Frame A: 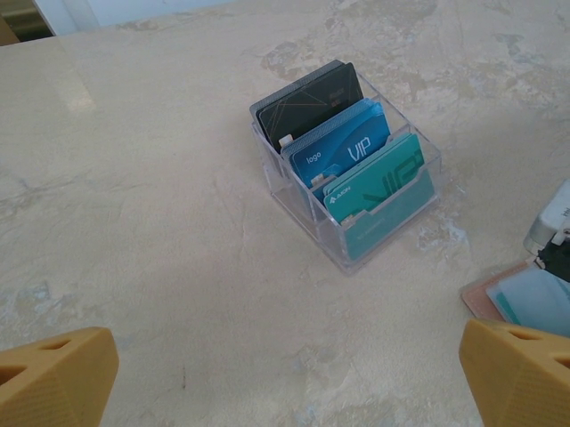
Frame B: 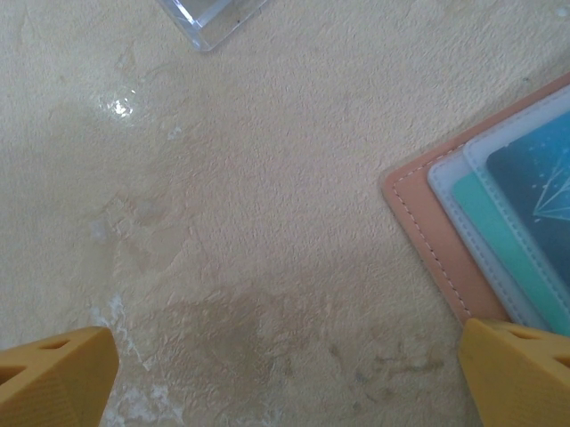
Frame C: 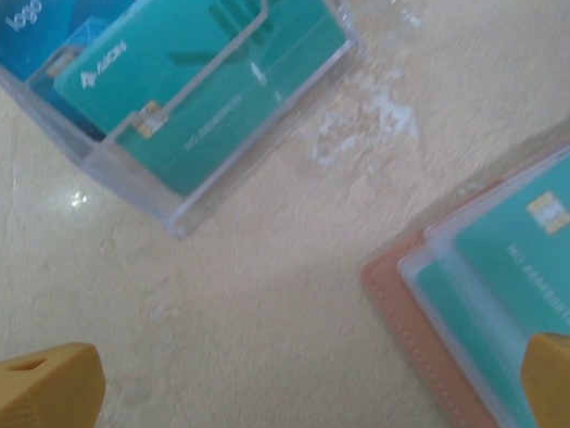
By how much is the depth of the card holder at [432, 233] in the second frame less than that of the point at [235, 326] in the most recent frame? 5.5 cm
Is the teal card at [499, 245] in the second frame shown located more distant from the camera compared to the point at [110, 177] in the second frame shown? no
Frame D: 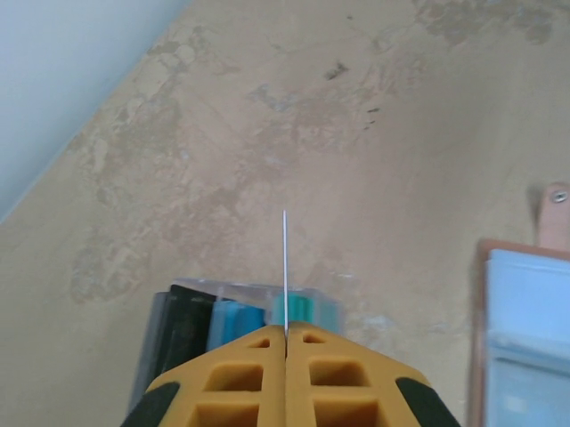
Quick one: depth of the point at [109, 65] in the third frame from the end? approx. 12.8 cm
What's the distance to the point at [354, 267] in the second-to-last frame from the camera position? approx. 14.9 cm
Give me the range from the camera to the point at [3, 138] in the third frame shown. approx. 20.1 cm
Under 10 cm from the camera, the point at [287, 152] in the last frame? no
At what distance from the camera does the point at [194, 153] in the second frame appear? approx. 11.8 cm
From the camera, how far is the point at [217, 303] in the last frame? approx. 23.1 cm
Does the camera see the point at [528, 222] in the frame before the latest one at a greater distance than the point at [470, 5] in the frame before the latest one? no
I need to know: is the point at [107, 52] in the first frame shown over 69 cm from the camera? no
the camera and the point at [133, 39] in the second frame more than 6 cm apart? yes
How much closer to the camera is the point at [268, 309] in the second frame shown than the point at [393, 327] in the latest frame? 15.6 cm
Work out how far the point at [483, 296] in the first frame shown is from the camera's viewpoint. approx. 24.5 cm
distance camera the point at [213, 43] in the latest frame approx. 46.4 cm
